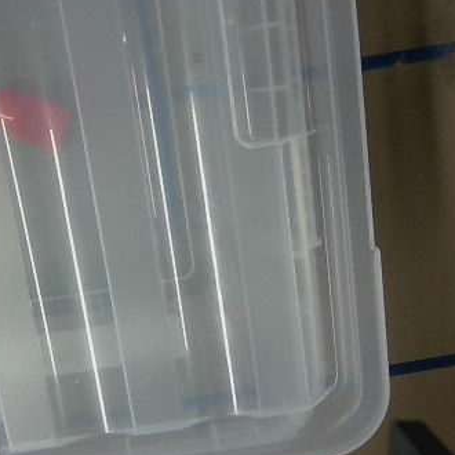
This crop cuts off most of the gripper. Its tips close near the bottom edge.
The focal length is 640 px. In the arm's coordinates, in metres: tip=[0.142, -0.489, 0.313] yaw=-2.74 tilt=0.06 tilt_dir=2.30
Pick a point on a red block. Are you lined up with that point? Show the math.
Red block: pixel (31, 117)
Where the gripper would land: (151, 222)
Error right in the picture ~ -0.073 m
Error up in the picture ~ 0.079 m
Picture right, in the arm's axes = (cos(yaw), sin(yaw)) = (cos(-2.74), sin(-2.74)) = (-0.920, -0.391)
Picture up, in the arm's axes = (-sin(yaw), cos(yaw)) = (0.391, -0.920)
Move = error right * picture right + error up * picture up = -0.073 * (-0.920, -0.391) + 0.079 * (0.391, -0.920) = (0.098, -0.044) m
Target = tip + move = (0.142, -0.489) + (0.098, -0.044) = (0.240, -0.533) m
Distance to move = sqrt(0.098**2 + (-0.044)**2) = 0.107 m
Lined up (within 0.02 m)? 0.107 >= 0.02, so no
